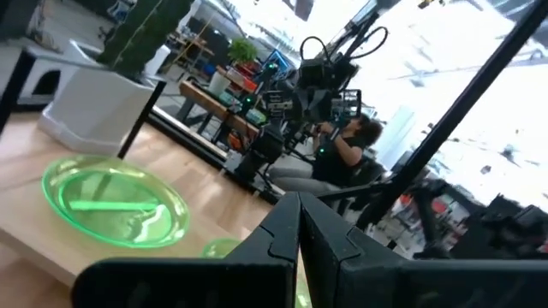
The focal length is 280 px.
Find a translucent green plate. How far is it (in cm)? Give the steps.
Pixel: (113, 200)
Edge pixels: (48, 168), (182, 236)
Size in the image = √((182 − 48)² + (236 − 168)²) = 150 px
Real size ≈ 15.9 cm
Distance = focal length × real size / size in the image = 280 × 15.9 / 150 = 29.7 cm
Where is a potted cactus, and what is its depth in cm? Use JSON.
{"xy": [90, 115], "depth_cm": 43.8}
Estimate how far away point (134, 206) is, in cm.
33.5
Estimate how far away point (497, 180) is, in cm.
373.2
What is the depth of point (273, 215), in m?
0.08
